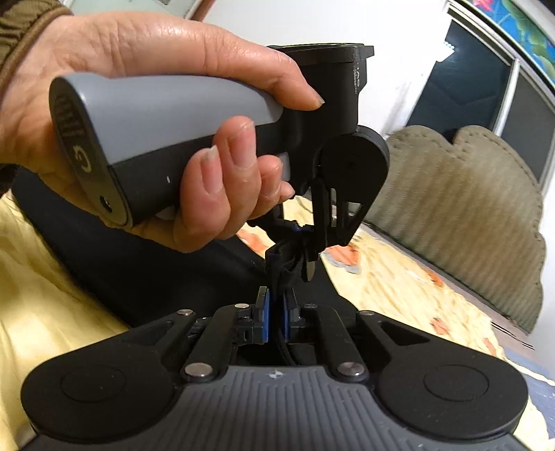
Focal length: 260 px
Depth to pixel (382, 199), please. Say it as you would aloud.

One hundred thirteen centimetres.

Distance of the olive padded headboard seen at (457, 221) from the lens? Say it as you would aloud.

One hundred seven centimetres.

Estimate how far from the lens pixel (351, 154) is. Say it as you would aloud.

Fifteen centimetres.

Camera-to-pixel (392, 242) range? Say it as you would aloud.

One hundred seventeen centimetres.

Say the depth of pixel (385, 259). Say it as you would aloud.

Sixty-five centimetres.

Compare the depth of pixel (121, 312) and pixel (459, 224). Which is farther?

Pixel (459, 224).

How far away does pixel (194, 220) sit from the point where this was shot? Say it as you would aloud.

Nine centimetres.

